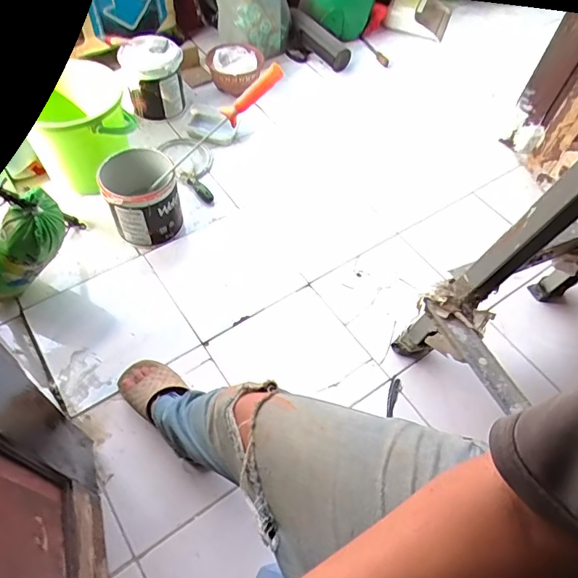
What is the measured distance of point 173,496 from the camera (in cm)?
88.2

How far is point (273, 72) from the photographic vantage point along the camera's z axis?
94.1 centimetres

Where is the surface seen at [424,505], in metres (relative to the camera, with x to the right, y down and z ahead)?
(0.082, 0.130, 0.281)

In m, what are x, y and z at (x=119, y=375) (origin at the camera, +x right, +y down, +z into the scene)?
(-0.365, 0.187, 1.003)

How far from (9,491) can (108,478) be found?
15.00 inches

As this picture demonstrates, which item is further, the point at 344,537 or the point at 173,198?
the point at 173,198

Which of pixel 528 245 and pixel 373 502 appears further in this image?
pixel 528 245

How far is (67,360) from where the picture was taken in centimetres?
103.2

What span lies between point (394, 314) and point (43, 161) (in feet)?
3.50

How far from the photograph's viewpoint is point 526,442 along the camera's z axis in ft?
0.79

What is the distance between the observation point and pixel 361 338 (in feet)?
3.50

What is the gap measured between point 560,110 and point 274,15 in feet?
3.44

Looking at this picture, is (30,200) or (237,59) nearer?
(30,200)

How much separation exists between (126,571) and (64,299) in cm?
61.9

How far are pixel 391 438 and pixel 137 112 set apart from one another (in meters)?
1.52

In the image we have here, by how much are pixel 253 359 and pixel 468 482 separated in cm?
77.2

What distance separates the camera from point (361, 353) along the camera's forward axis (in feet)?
3.44

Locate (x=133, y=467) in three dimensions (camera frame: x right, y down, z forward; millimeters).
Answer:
(-301, 346, 901)

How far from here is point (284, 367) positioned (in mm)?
1011

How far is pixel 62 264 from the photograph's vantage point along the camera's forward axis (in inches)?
49.86

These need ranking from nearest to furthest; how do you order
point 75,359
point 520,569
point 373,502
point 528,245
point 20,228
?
1. point 520,569
2. point 373,502
3. point 528,245
4. point 20,228
5. point 75,359

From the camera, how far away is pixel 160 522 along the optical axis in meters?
0.85

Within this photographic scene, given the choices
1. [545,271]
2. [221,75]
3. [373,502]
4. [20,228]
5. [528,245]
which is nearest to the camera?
[373,502]
